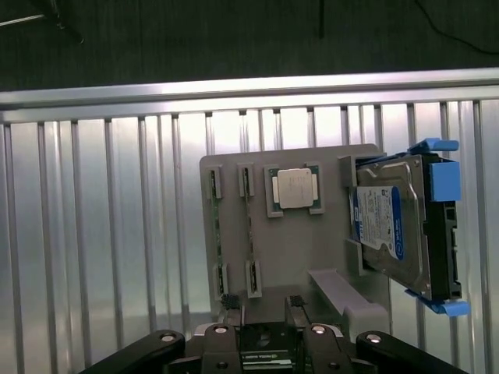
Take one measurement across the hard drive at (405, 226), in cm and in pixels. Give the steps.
Physical span ≈ 10.2 cm
Endpoints: (404, 154), (406, 286)
Span in pixels = sqrt((406 - 404)^2 + (286 - 154)^2) = 132 px
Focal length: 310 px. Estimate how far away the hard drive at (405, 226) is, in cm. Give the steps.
Depth = focal length * physical span / span in pixels = 310 * 10.2 / 132 = 24.0 cm
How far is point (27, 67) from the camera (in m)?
1.193
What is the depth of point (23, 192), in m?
0.359
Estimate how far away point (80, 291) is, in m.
0.360
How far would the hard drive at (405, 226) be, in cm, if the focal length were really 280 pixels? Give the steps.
Depth = focal length * physical span / span in pixels = 280 * 10.2 / 132 = 21.6 cm
